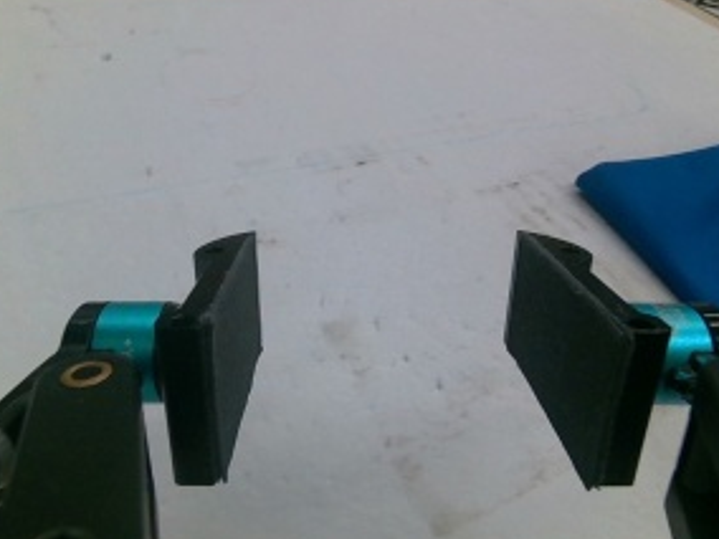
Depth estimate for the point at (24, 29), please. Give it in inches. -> 11.4 in.
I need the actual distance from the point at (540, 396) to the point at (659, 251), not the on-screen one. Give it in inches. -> 7.2 in.
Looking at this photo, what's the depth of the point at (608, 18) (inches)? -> 18.5 in.
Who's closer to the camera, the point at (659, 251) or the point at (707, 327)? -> The point at (707, 327).
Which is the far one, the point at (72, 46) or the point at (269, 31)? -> The point at (269, 31).
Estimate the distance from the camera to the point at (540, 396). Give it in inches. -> 4.0 in.
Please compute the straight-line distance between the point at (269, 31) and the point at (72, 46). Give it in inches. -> 4.5 in.
